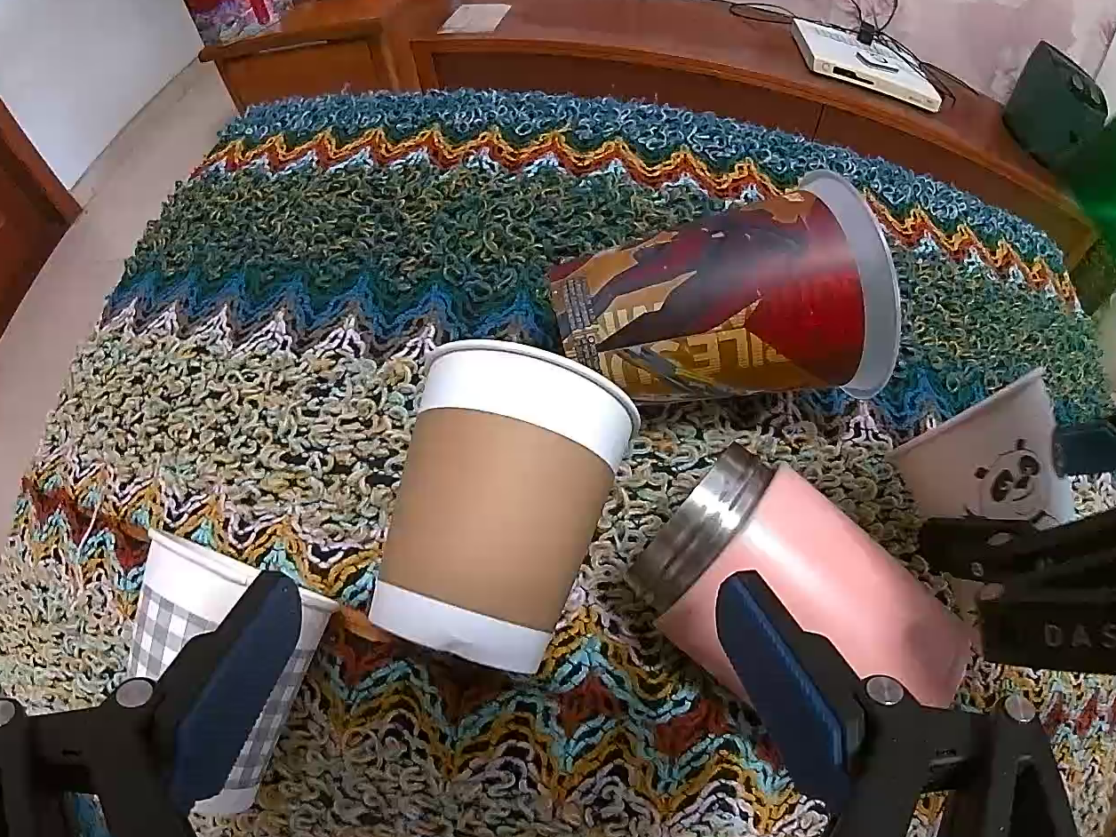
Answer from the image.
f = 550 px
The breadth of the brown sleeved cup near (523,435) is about 56 millimeters.
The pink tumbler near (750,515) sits 130 millimeters from the camera.
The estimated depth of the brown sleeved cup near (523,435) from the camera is 142 millimeters.
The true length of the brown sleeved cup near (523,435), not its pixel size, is 82 millimeters.
